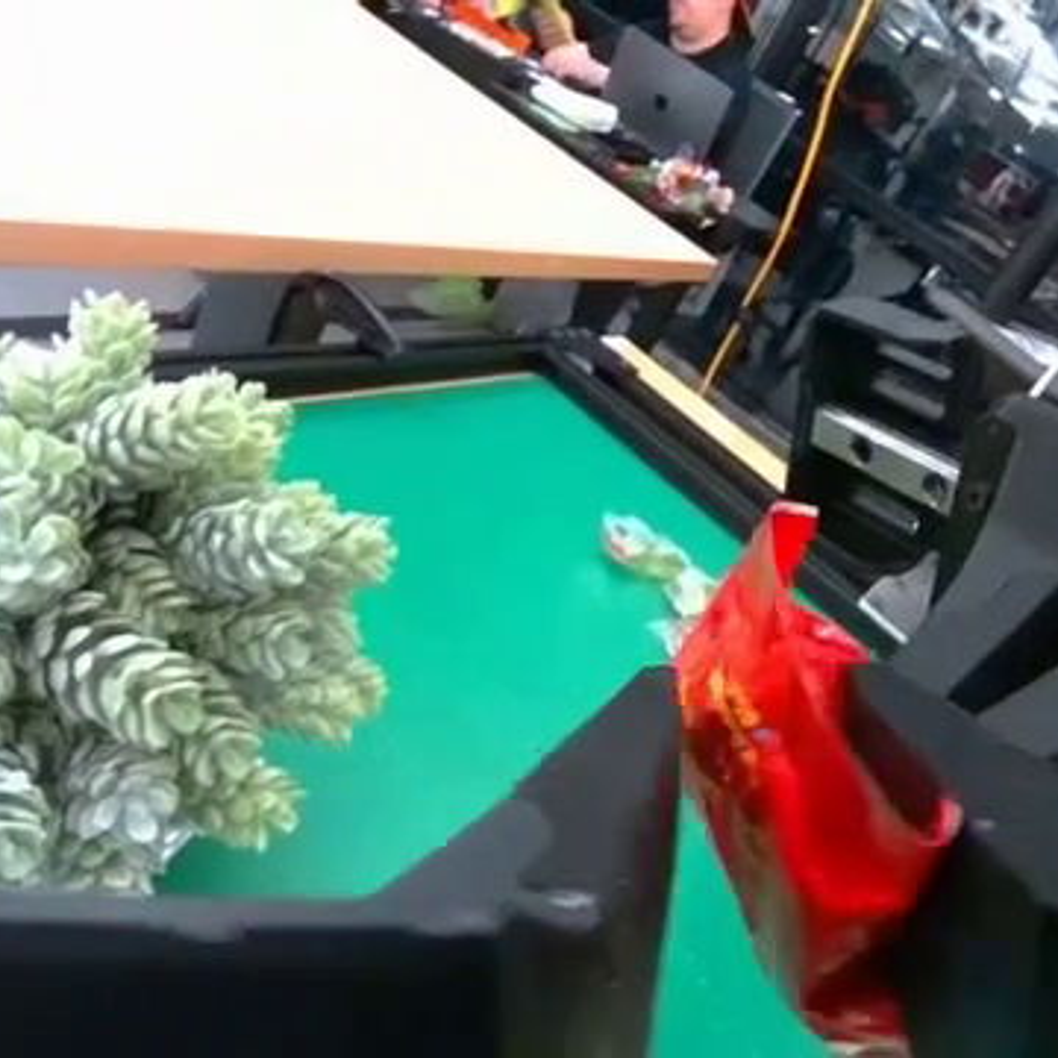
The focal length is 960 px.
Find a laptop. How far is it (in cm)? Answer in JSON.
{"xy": [671, 98], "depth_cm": 220.5}
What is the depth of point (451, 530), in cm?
47.0
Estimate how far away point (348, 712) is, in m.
0.228
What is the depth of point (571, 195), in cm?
104.0
